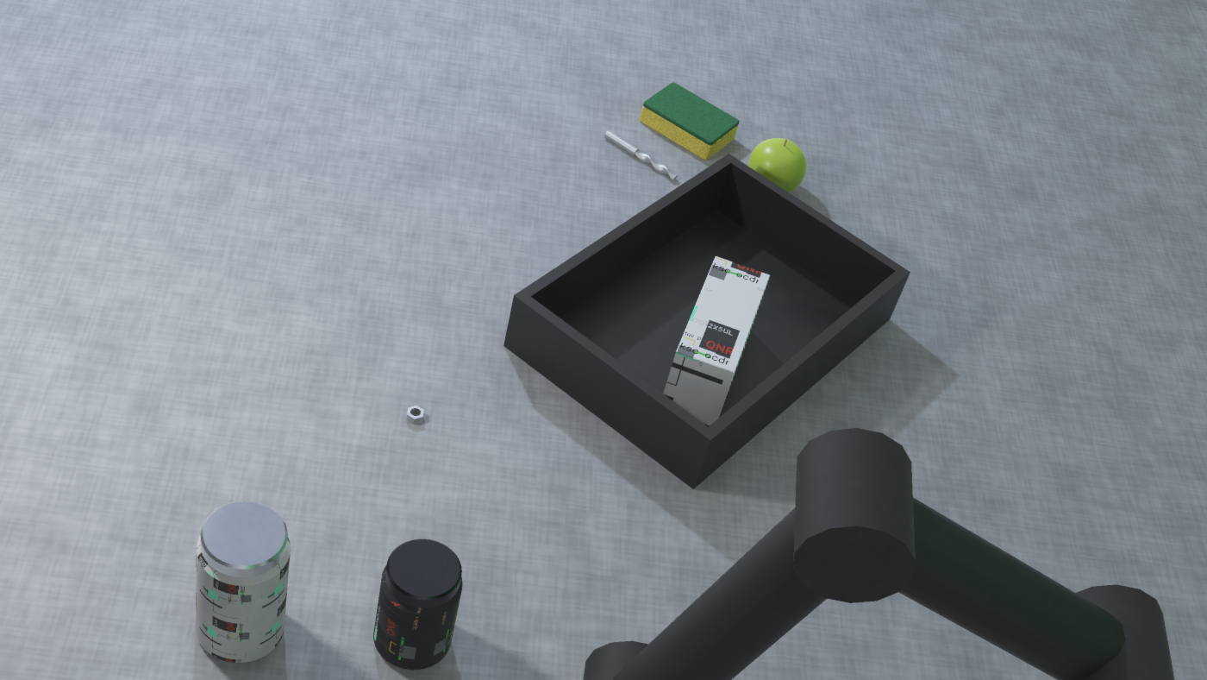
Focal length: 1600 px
Measured from the camera, the box at pixel (715, 339) is 1.63 m away.
The range from the camera to the sponge at pixel (689, 121) is 1.99 m.
Relative to the camera, the jar at pixel (241, 582) sits at a depth of 1.28 m.
The camera sees the spot at pixel (749, 295) at a depth of 1.69 m.
The spot at pixel (777, 287) appears at a camera distance of 1.84 m.
The spot at pixel (542, 326) is at a depth of 1.64 m.
The depth of the spot at pixel (742, 217) is 1.90 m.
The distance from the camera to the spot at pixel (791, 169) is 1.92 m.
